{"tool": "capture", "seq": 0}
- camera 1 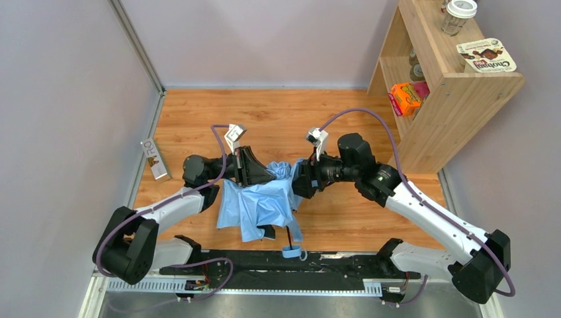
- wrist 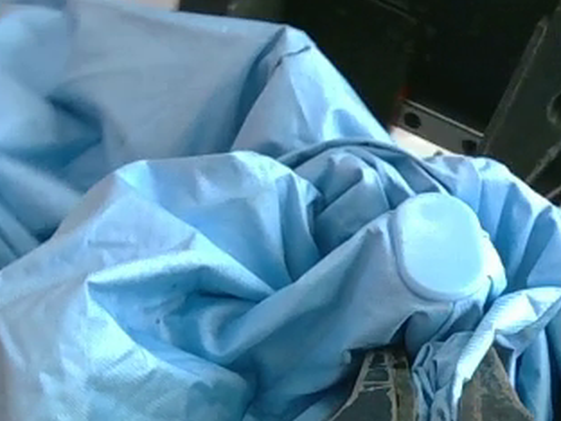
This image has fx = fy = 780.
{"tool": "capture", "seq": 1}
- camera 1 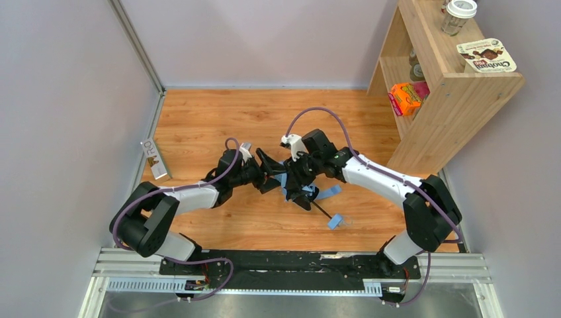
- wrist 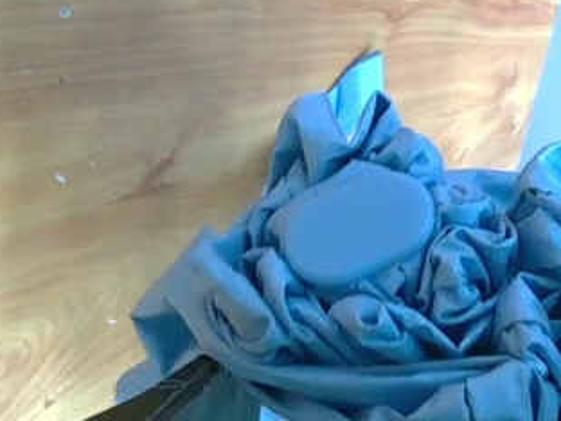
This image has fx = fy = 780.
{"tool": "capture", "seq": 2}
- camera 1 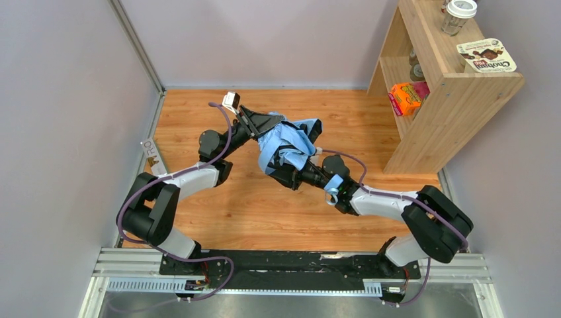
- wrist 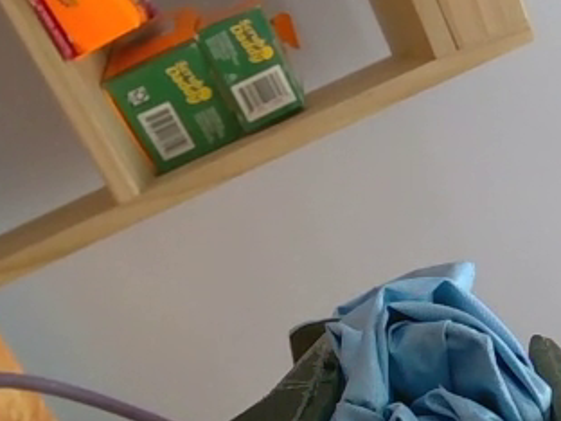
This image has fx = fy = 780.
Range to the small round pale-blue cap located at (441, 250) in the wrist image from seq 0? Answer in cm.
12.1cm.
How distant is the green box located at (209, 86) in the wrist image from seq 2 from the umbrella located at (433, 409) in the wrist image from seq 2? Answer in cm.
45.4cm.
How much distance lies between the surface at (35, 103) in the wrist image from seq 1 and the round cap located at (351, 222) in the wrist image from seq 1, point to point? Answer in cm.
10.8cm.
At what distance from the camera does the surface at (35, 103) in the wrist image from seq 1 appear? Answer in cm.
19.4cm.
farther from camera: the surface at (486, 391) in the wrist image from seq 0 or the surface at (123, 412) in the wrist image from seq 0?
The surface at (123, 412) in the wrist image from seq 0.
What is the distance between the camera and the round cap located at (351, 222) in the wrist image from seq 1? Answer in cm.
11.1cm.
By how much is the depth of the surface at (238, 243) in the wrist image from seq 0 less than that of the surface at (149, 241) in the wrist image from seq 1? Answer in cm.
11.0cm.
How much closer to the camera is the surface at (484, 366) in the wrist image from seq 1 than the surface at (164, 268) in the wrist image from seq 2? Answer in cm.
67.4cm.
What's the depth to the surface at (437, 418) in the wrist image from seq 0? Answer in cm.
10.0cm.
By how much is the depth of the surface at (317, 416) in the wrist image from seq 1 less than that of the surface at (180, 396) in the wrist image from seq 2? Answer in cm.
69.4cm.
